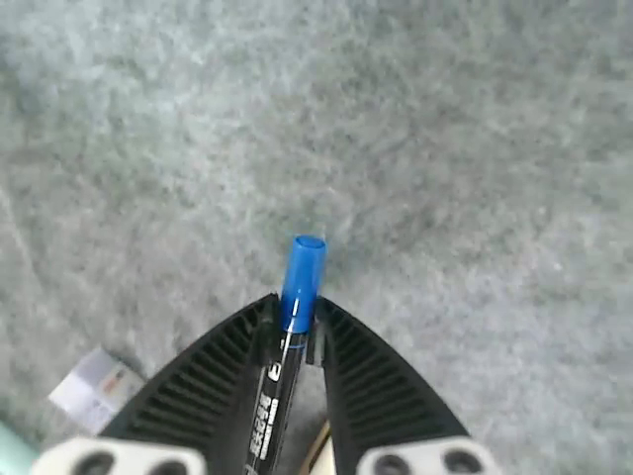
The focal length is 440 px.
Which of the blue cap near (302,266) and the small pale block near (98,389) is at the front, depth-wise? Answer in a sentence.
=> Between the blue cap near (302,266) and the small pale block near (98,389), the one that comes first in depth is the blue cap.
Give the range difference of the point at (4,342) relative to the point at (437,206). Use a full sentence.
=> The depth of the point at (4,342) minus the depth of the point at (437,206) comes out to 26 millimetres.
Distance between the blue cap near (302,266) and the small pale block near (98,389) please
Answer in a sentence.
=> As the crow flies, the blue cap near (302,266) to the small pale block near (98,389) is 78 millimetres.
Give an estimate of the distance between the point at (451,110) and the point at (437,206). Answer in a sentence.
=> In the real scene, the point at (451,110) and the point at (437,206) are separated by 25 millimetres, point to point.
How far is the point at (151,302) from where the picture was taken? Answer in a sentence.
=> Along the camera's viewing axis, the point at (151,302) is 139 millimetres out.
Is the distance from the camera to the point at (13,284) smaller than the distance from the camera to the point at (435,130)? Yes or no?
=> No
